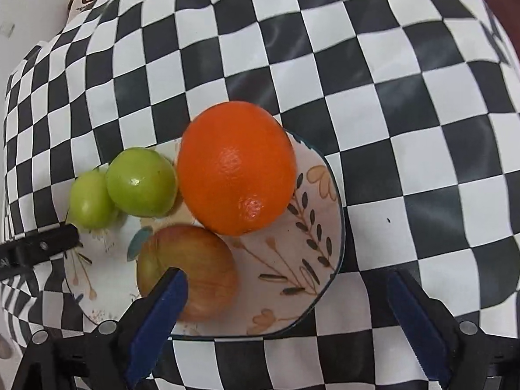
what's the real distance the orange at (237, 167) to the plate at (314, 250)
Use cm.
7.8
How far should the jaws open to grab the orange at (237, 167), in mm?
75
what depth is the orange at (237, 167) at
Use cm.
14.3
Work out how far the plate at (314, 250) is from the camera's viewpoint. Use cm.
17.9
